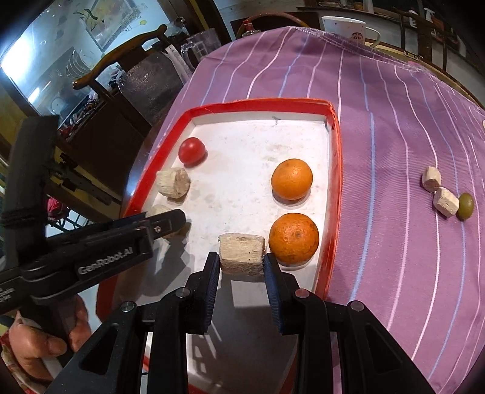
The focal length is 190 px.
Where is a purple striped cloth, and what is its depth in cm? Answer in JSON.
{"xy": [382, 209], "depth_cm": 12.4}
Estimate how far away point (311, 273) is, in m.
0.125
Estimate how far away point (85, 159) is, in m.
0.756
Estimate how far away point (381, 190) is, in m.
0.131
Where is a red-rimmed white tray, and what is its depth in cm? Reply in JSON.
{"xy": [243, 355], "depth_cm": 11.1}
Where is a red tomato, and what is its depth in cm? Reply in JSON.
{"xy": [191, 151], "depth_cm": 19.8}
